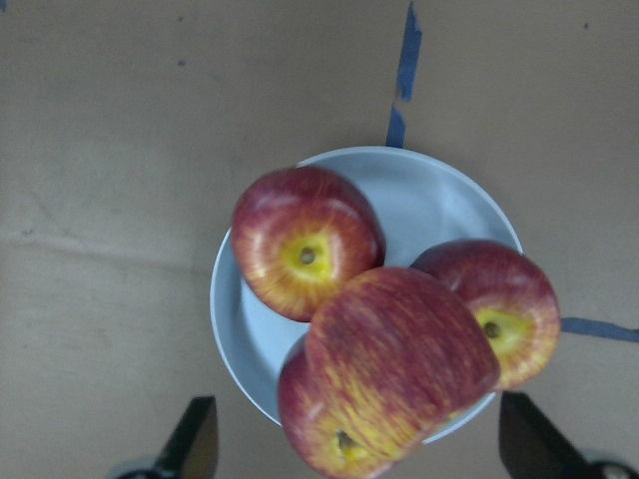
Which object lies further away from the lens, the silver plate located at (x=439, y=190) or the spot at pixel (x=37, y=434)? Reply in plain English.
As for the silver plate located at (x=439, y=190) and the spot at pixel (x=37, y=434), the farther away is the spot at pixel (x=37, y=434).
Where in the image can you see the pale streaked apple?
(x=398, y=349)
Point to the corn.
I can't see the corn here.
